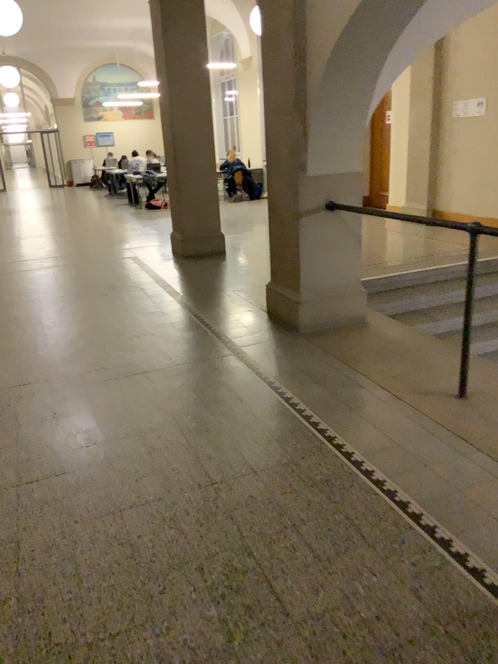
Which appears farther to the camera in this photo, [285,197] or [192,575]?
[285,197]

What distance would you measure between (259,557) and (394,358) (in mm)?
1978

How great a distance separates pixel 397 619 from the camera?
1674 mm

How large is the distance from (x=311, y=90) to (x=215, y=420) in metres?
2.27

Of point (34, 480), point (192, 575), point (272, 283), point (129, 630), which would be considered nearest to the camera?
point (129, 630)

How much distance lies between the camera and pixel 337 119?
12.2ft

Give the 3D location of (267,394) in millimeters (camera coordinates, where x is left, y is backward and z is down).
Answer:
(-113, -3229, 409)

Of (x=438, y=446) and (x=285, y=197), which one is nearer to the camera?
(x=438, y=446)

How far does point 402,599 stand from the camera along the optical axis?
5.74ft

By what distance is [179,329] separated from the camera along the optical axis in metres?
4.44

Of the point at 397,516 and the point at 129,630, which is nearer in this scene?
the point at 129,630

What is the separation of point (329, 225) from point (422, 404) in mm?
1623

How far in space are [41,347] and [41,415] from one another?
46.2 inches

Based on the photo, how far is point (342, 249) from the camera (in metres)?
4.14

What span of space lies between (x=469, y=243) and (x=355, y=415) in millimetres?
1092

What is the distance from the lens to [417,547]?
197cm

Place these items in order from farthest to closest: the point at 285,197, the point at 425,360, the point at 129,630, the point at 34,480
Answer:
the point at 285,197, the point at 425,360, the point at 34,480, the point at 129,630

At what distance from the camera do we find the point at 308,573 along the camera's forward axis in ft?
6.17

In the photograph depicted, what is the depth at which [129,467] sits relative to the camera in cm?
259

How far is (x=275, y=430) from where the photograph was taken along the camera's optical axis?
2.83 m

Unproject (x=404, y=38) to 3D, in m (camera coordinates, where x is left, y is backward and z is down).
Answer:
(-0.99, -3.48, -1.81)

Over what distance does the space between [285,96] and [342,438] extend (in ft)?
7.92

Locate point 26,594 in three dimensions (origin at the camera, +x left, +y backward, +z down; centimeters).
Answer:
(75, -187, 92)
